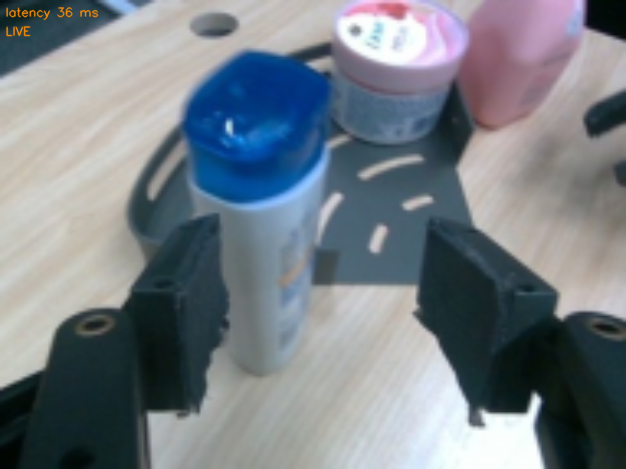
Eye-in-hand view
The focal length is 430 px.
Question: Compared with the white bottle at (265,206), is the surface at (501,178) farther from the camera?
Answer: Yes.

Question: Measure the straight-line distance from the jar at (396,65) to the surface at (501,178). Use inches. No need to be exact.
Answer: Approximately 5in.

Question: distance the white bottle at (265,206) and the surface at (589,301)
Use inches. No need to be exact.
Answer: Approximately 10in.

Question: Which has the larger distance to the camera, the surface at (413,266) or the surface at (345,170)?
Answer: The surface at (345,170).

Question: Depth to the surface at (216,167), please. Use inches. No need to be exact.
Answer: Approximately 4in.

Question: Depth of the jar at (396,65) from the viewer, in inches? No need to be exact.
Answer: Approximately 11in.

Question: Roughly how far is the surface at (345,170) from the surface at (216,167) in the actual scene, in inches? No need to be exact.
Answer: Approximately 9in.

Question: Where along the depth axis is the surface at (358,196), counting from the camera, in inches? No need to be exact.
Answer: Approximately 12in.

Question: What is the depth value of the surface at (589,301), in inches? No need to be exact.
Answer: Approximately 11in.

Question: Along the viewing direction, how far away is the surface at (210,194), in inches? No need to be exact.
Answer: Approximately 4in.

